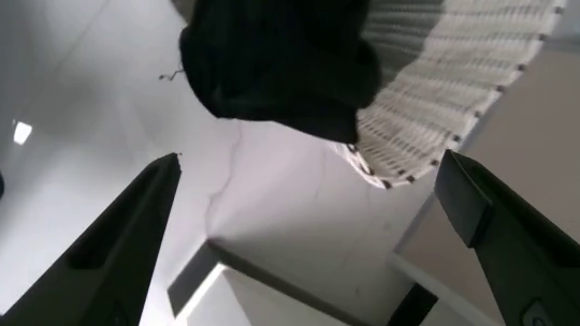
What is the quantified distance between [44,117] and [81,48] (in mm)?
128

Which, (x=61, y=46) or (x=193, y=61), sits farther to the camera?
(x=61, y=46)

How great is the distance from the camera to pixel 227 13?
0.695 ft

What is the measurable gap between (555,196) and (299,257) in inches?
26.28

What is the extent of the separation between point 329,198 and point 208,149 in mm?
356

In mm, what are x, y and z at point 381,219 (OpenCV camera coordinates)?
(272, 168, 1037)

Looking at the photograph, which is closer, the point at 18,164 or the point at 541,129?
the point at 18,164

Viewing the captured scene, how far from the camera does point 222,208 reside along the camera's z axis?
2.529 ft

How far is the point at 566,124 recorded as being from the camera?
0.93m

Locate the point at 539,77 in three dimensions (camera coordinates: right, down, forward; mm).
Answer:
(733, -251, 1031)

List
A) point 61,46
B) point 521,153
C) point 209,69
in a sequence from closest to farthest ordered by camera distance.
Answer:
point 209,69, point 61,46, point 521,153

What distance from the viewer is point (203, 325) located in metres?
0.63

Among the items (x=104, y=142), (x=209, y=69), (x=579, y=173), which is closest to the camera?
(x=209, y=69)

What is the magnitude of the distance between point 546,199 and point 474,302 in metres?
0.32

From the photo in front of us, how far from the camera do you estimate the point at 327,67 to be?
213 mm

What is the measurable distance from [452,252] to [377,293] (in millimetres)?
290

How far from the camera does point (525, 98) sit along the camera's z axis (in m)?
1.03

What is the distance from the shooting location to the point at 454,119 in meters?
0.38

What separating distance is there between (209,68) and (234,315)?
0.48m

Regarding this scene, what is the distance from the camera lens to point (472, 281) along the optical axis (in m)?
0.91

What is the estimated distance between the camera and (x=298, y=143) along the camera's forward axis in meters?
0.81

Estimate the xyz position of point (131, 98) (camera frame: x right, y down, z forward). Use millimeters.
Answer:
(-282, -115, 613)

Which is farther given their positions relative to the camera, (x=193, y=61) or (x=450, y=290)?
(x=450, y=290)
